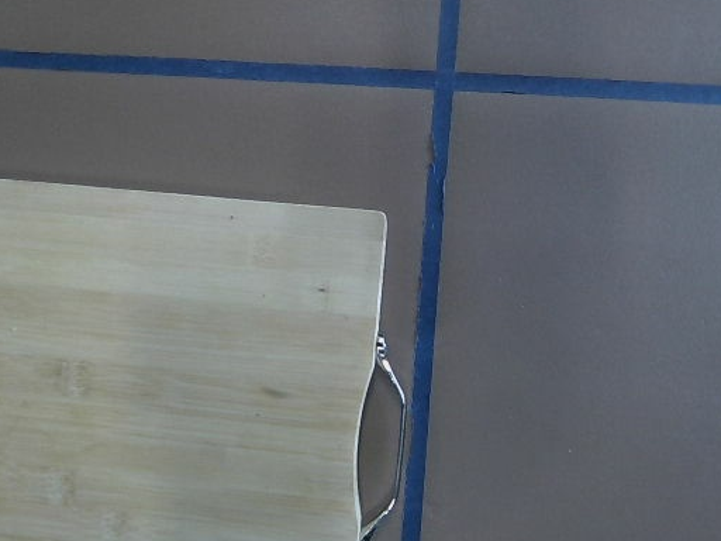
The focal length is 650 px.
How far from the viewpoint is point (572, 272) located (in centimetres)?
34.4

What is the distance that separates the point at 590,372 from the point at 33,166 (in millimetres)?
326

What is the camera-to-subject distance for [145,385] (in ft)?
1.134

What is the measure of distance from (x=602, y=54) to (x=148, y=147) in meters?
0.252

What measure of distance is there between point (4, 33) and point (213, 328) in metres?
0.209

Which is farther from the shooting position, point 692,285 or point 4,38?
point 4,38

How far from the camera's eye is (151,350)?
346mm

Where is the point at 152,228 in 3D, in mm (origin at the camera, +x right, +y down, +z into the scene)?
(-110, -22, 350)

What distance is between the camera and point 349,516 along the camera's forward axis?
338 millimetres

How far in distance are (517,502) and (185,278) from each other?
0.212m

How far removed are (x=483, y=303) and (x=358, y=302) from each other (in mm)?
67

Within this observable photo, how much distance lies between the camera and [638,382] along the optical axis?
33.8cm

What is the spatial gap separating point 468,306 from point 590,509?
0.408ft

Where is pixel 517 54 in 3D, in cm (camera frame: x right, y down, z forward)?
(8.5, -11.7, 35.1)

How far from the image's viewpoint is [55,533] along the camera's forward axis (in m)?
0.347

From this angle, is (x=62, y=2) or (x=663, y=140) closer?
(x=663, y=140)

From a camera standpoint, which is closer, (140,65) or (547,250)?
(547,250)

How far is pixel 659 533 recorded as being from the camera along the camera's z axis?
33.4 centimetres

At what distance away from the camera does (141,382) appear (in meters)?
0.346

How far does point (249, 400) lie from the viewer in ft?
1.120

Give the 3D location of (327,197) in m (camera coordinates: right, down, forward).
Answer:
(-0.018, -0.039, 0.356)
